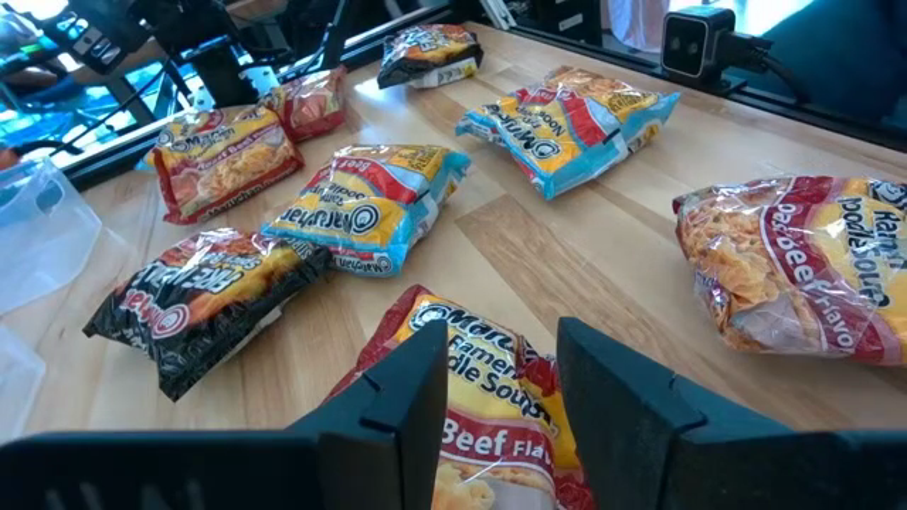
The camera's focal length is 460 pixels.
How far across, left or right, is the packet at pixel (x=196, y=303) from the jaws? Close to 16.3 cm left.
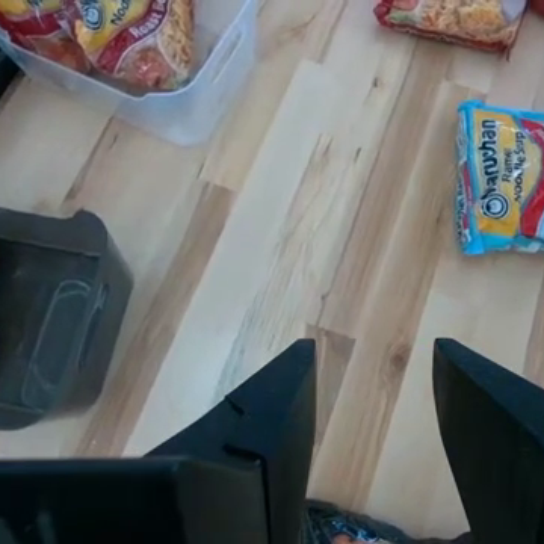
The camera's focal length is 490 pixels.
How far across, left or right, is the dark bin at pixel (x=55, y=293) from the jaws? Close to 22.4 cm left.
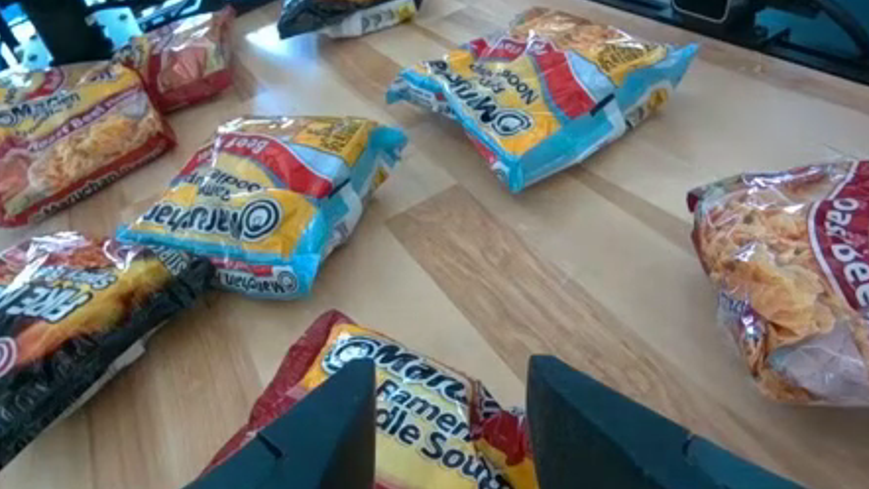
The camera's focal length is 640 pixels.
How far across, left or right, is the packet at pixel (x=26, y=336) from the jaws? Close to 16.2 cm left.
